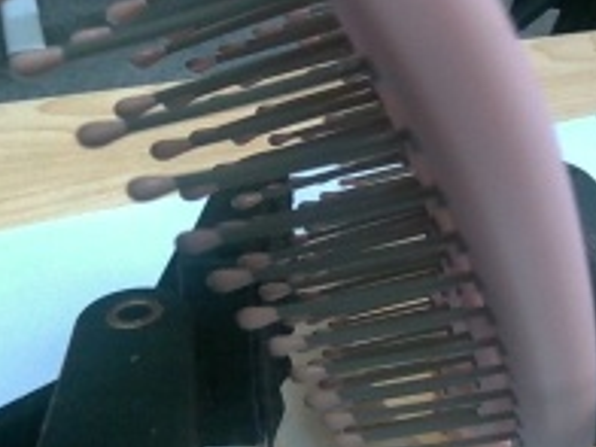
Prompt: I'd like the distance from the camera to the spot at x=302, y=263. Report lengths in cm.
Response: 7.7

Prompt: I want the one farther from the camera, the spot at x=399, y=415 or the spot at x=104, y=214.
Response: spot at x=104, y=214

Prompt: distance camera the spot at x=50, y=190
Report lengths in cm.
Response: 29.2

Prompt: Can you tell if the spot at x=147, y=241 is more than 10 cm away from the camera? True or false?
Response: true

Prompt: Judging from the image, how far is the spot at x=147, y=241 from the spot at x=302, y=263 in cm?
Response: 19.1

Prompt: Looking at this photo, what's the depth of the spot at x=342, y=299 in cm?
Response: 7.6

Prompt: Estimate the distance from the camera to the spot at x=1, y=19. Report lengths in cm.
Response: 134.8

